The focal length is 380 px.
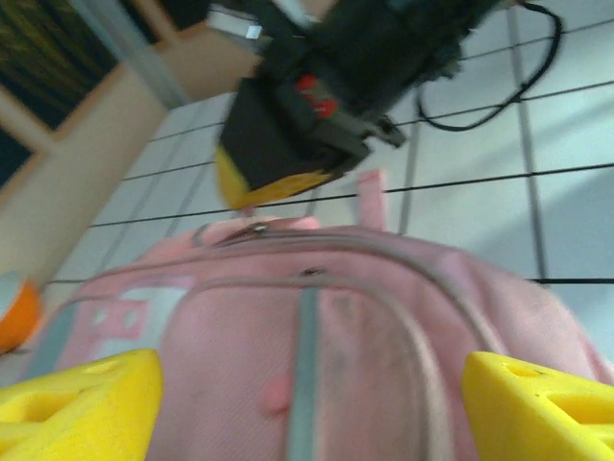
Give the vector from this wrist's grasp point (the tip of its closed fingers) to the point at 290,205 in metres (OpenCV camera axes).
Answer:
(-0.018, -0.064, 0.321)

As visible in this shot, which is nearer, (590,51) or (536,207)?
(536,207)

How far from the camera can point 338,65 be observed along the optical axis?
16.7 centimetres

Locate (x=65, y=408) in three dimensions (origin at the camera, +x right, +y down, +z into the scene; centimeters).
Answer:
(-4.2, 3.1, 6.6)

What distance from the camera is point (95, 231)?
0.57 m

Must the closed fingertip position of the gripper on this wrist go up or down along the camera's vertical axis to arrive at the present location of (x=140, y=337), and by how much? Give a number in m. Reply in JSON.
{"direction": "down", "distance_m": 0.031}

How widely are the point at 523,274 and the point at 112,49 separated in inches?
29.90

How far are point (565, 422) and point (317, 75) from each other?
0.14 m

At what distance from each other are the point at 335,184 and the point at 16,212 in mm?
470

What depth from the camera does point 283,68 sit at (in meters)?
0.15

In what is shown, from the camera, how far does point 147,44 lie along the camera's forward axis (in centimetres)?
70.8

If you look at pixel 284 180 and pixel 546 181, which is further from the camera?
pixel 546 181

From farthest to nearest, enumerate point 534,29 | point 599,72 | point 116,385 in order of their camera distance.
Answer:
point 534,29 → point 599,72 → point 116,385

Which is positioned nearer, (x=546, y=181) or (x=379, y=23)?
(x=379, y=23)

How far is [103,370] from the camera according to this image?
0.08 meters

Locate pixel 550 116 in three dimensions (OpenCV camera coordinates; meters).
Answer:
(0.219, -0.104, 0.336)

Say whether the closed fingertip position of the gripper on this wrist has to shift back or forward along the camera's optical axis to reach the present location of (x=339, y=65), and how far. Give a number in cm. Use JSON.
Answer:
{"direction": "forward", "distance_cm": 7.3}

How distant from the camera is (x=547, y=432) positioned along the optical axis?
0.06 m

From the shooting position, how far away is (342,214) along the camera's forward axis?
373 mm

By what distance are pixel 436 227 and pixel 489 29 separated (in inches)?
12.01

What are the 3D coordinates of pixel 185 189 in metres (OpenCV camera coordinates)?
(-0.169, -0.061, 0.535)

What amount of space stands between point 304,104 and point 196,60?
2.163ft

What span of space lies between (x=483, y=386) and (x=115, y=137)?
744mm

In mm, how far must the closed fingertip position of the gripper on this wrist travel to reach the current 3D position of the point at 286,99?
110

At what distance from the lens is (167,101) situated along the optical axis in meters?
0.78

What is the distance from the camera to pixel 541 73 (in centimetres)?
36.9

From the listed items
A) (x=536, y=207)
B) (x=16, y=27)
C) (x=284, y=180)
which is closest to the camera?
(x=284, y=180)
